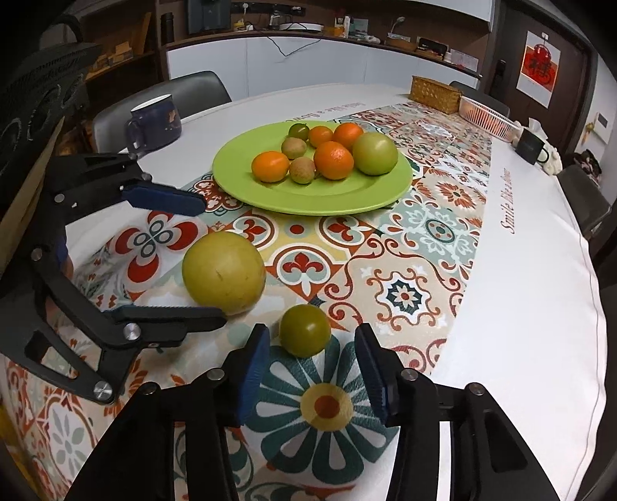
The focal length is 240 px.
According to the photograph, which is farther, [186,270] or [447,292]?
[447,292]

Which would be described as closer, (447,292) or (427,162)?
(447,292)

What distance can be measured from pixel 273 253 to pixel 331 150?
114mm

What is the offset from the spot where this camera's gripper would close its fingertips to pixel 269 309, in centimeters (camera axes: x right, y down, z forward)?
(-2.8, -0.9, 1.9)

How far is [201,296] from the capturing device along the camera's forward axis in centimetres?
11.5

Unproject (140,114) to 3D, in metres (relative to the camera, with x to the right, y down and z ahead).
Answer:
(-0.271, -0.239, 0.244)

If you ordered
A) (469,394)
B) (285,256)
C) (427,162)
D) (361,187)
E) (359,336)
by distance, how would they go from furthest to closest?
(427,162) → (361,187) → (285,256) → (359,336) → (469,394)

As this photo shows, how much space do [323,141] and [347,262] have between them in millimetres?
172

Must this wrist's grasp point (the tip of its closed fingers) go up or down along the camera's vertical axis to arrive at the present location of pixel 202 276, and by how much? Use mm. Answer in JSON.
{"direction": "up", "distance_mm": 31}

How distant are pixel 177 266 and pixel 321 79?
1.58 meters

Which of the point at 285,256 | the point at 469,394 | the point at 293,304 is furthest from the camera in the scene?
the point at 285,256

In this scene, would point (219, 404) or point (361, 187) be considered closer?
point (219, 404)

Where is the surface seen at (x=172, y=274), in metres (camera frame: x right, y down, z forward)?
(-0.107, 0.007, 0.160)

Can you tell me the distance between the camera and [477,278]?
171 mm

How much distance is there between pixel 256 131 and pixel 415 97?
2.205ft

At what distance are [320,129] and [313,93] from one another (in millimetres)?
421

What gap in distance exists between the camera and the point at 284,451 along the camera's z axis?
9.6 centimetres

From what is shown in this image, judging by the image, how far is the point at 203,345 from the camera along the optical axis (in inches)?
5.12

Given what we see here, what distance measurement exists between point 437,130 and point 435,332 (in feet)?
1.59

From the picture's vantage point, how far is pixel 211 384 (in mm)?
69

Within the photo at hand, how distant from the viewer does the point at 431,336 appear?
140 mm

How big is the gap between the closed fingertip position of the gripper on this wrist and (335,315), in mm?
24

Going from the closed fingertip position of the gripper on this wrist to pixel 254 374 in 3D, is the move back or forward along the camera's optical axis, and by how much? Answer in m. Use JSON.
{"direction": "back", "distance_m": 0.043}

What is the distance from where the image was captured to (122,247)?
17.5 centimetres

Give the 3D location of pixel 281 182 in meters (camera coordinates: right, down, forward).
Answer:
(-0.030, -0.082, 0.225)

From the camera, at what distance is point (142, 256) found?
0.17 m

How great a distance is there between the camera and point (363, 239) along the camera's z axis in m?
0.19
